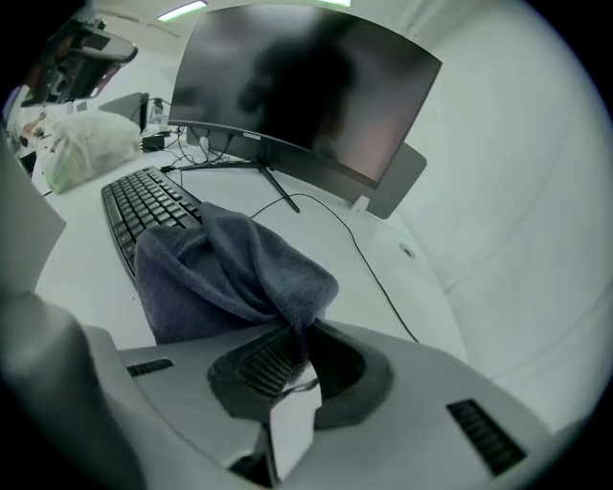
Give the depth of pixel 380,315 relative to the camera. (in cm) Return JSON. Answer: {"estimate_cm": 19.1}
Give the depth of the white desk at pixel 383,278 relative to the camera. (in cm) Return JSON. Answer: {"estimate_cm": 24.8}
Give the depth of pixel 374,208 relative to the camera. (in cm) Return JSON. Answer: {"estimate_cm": 43.0}
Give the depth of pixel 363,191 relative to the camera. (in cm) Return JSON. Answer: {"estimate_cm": 40.8}
